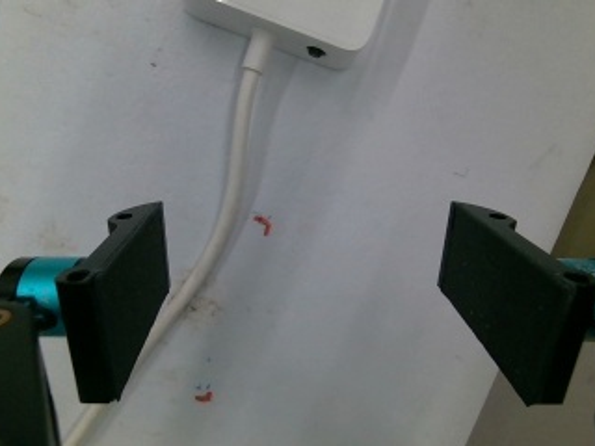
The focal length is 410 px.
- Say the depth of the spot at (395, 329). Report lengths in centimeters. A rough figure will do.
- 22 cm
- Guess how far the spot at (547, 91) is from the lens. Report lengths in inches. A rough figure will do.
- 8 in
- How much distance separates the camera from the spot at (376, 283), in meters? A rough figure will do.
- 0.21 m
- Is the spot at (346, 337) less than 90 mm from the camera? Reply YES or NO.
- NO
